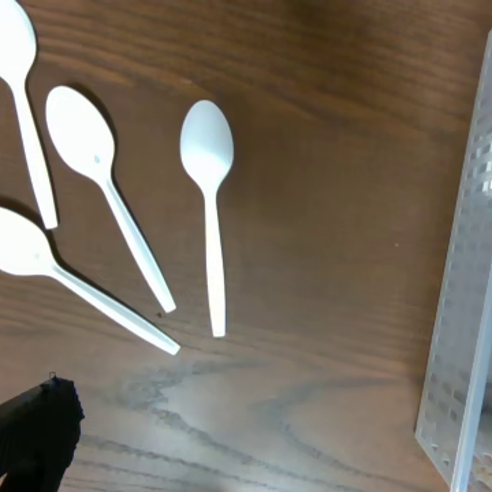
Identify whether the white plastic spoon at [7, 36] is left or right of the gripper in the image.
Left
would 10 centimeters of forward travel leave the gripper short of the white plastic spoon at [7, 36]
Yep
